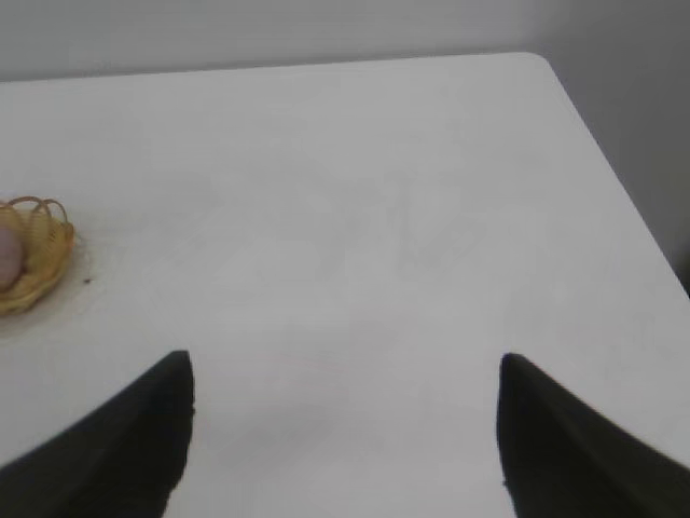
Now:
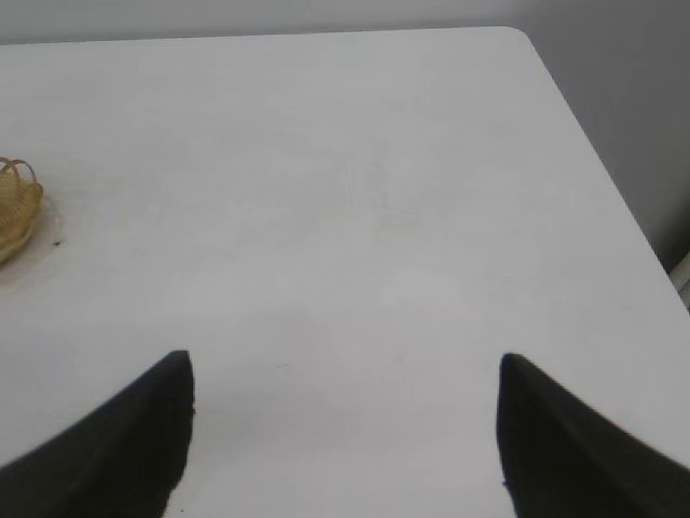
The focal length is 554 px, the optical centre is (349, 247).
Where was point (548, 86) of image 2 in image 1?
[571, 114]
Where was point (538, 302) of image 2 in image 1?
[566, 340]
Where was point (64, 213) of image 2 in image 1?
[94, 250]
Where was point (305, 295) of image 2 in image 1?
[329, 332]
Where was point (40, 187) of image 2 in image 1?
[71, 226]
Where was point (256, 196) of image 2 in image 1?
[280, 231]
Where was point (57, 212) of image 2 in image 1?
[88, 249]
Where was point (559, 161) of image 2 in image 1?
[584, 191]
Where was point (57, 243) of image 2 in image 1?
[88, 280]
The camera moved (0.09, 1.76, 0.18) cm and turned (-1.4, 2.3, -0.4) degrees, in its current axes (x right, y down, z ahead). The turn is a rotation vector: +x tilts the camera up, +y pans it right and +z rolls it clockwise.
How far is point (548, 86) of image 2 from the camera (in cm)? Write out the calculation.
In image 1: (571, 114)
Lens distortion: small
Corrected for the turn = (571, 114) rotated by (1.4, -2.3, 0.4) degrees = (548, 103)
Disparity in y = 103 − 86 = 17 px
Pixels from centre = 103 − 247 = -144 px
Depth = (focal length × move down − pixels from centre × move ahead) ÷ disparity = (554 × 1.76 − (-144) × 0.18) ÷ 17 = (975.04 − (-25.92)) ÷ 17 = 1000.96 ÷ 17 = 58.9 cm
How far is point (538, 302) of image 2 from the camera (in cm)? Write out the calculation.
In image 1: (566, 340)
Lens distortion: small
Corrected for the turn = (566, 340) rotated by (1.4, -2.3, 0.4) degrees = (539, 326)
Disparity in y = 326 − 302 = 24 px
Pixels from centre = 326 − 247 = 79 px
Depth = (focal length × move down − pixels from centre × move ahead) ÷ disparity = (554 × 1.76 − 79 × 0.18) ÷ 24 = (975.04 − 14.22) ÷ 24 = 960.82 ÷ 24 = 40.0 cm
